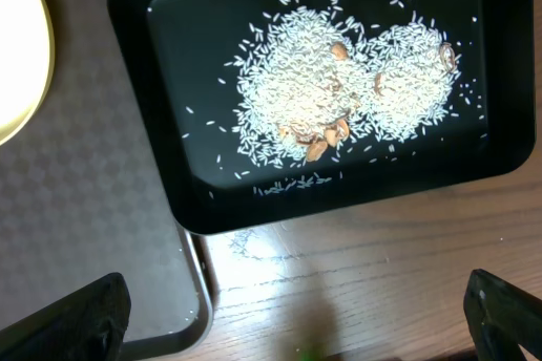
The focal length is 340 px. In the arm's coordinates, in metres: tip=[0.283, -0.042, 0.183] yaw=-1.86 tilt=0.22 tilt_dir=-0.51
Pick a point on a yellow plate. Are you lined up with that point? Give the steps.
Yellow plate: at (4, 26)
Where the gripper would land: (279, 168)
Offset right in the picture ~ -0.201 m
Offset up in the picture ~ 0.107 m
Picture right, in the arm's axes = (cos(yaw), sin(yaw)) = (cos(-1.86), sin(-1.86)) = (-0.285, -0.958)
Picture up, in the arm's axes = (-sin(yaw), cos(yaw)) = (0.958, -0.285)
Move = offset right * picture right + offset up * picture up = -0.201 * (-0.285, -0.958) + 0.107 * (0.958, -0.285) = (0.160, 0.162) m
New position = tip + move = (0.283, -0.042) + (0.160, 0.162) = (0.443, 0.120) m
Distance to move = sqrt(0.160**2 + 0.162**2) = 0.228 m
Lined up (within 0.02 m)? 0.228 >= 0.02, so no
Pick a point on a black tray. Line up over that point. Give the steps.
Black tray: at (182, 27)
Where the gripper would land: (279, 168)
Offset right in the picture ~ -0.073 m
Offset up in the picture ~ 0.109 m
Picture right, in the arm's axes = (cos(yaw), sin(yaw)) = (cos(-1.86), sin(-1.86)) = (-0.285, -0.958)
Picture up, in the arm's axes = (-sin(yaw), cos(yaw)) = (0.958, -0.285)
Move = offset right * picture right + offset up * picture up = -0.073 * (-0.285, -0.958) + 0.109 * (0.958, -0.285) = (0.125, 0.039) m
New position = tip + move = (0.283, -0.042) + (0.125, 0.039) = (0.408, -0.003) m
Distance to move = sqrt(0.125**2 + 0.039**2) = 0.131 m
Already lined up (within 0.02 m)? 0.131 >= 0.02, so no
